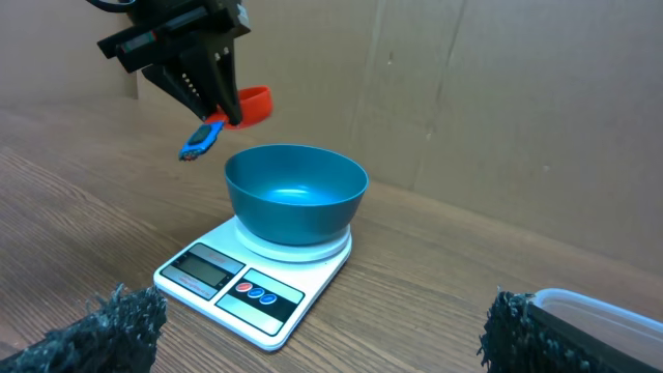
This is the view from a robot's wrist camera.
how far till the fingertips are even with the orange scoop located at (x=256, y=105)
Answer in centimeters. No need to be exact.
Approx. 26 cm

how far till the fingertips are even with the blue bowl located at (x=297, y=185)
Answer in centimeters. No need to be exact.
Approx. 36 cm

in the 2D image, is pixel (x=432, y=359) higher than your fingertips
No

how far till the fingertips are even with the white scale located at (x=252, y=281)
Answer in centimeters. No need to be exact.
Approx. 19 cm

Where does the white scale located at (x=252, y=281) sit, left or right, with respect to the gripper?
Left

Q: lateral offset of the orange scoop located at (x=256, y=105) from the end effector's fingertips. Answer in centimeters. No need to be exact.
7 cm left

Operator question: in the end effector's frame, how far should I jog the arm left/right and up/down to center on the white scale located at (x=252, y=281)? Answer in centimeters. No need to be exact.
8 cm left, 16 cm down

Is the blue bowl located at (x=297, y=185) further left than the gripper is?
Yes

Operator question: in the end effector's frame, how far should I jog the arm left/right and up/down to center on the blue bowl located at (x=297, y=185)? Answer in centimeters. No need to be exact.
5 cm left, 13 cm down

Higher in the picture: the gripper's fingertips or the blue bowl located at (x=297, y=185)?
The blue bowl located at (x=297, y=185)

